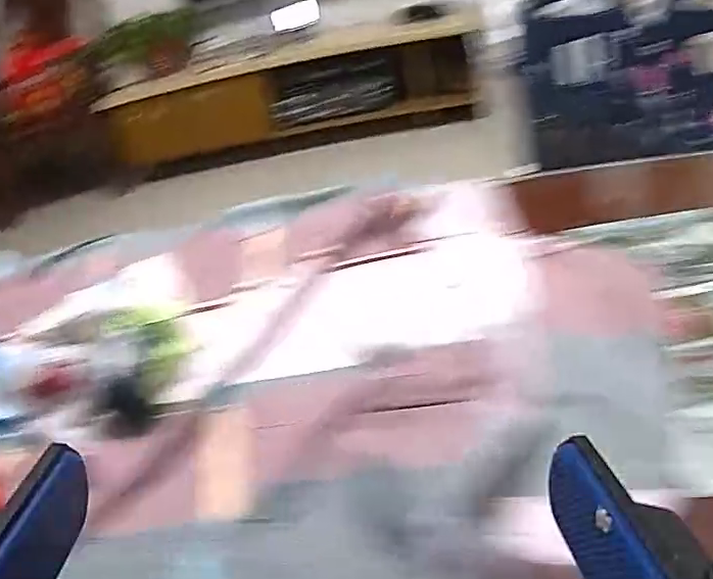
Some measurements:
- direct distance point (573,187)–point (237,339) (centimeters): 39.0
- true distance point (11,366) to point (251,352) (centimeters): 20.8
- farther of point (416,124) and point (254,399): point (416,124)
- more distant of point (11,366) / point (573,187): point (573,187)
